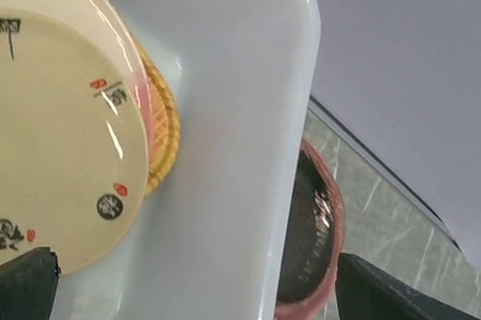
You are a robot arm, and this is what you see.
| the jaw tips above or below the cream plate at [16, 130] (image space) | below |
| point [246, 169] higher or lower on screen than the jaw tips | higher |
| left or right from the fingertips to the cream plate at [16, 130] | left |
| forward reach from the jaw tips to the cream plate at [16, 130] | 13.2 cm |
